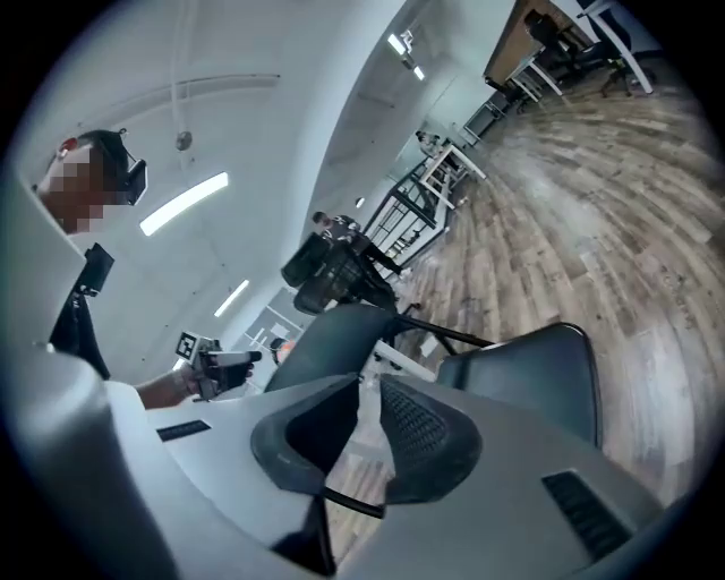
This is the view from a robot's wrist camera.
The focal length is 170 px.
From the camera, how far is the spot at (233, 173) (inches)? Its depth is about 92.7 in.
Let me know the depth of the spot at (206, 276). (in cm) 337.8 cm or so.
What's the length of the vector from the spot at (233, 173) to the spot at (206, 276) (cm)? They're about 260.1 cm apart.
